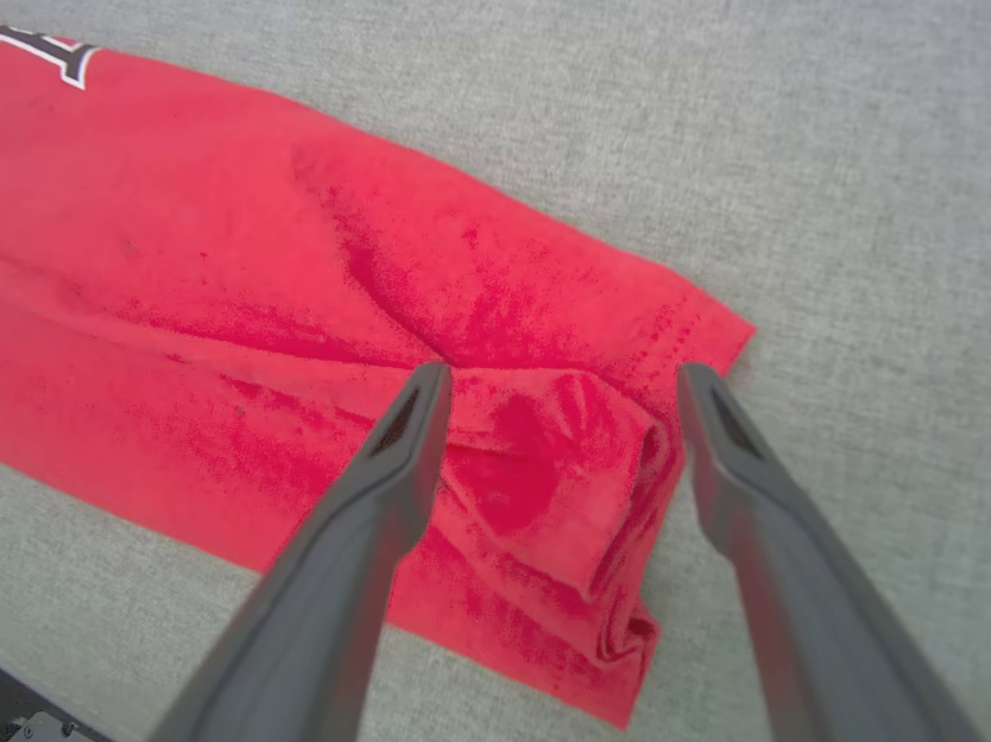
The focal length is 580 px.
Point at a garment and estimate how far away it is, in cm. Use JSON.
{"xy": [151, 287], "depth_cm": 17.3}
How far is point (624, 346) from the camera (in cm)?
14.3
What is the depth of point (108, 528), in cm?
17.3
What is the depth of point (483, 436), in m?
0.141
